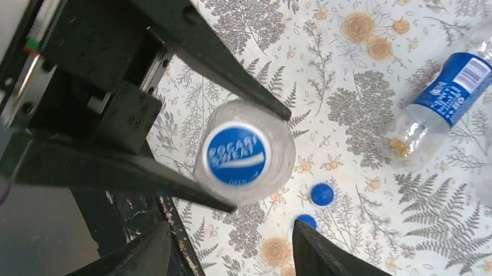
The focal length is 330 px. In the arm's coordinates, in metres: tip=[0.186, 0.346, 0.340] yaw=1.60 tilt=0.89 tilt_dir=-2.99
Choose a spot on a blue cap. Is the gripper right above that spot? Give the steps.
Blue cap: at (321, 192)
Spot straight below the gripper: (270, 202)
Offset right in the picture ≈ 0.069 m
Offset up in the picture ≈ 0.013 m
Picture right, in the arm's axes = (cos(yaw), sin(yaw)) = (cos(1.60), sin(1.60)) = (-0.029, 1.000)
Picture up, in the arm's axes = (-sin(yaw), cos(yaw)) = (-1.000, -0.029)
Move = offset right × picture right + offset up × picture up = 0.069 × (-0.029, 1.000) + 0.013 × (-1.000, -0.029) = (-0.015, 0.069) m
New position = tip + move = (0.186, 0.346) + (-0.015, 0.069) = (0.171, 0.415) m
Distance to move = √((-0.015)² + 0.069²) = 0.071 m
Lined up (within 0.02 m)? 0.071 ≥ 0.02, so no
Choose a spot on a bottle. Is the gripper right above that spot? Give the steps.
Bottle: at (416, 131)
Spot straight below the gripper: (270, 202)
Offset right in the picture ≈ 0.178 m
Offset up in the picture ≈ 0.086 m
Picture right, in the arm's axes = (cos(yaw), sin(yaw)) = (cos(1.60), sin(1.60)) = (-0.029, 1.000)
Picture up, in the arm's axes = (-sin(yaw), cos(yaw)) = (-1.000, -0.029)
Move = offset right × picture right + offset up × picture up = 0.178 × (-0.029, 1.000) + 0.086 × (-1.000, -0.029) = (-0.091, 0.176) m
New position = tip + move = (0.186, 0.346) + (-0.091, 0.176) = (0.095, 0.522) m
Distance to move = √((-0.091)² + 0.176²) = 0.198 m
Lined up (within 0.02 m)? 0.198 ≥ 0.02, so no
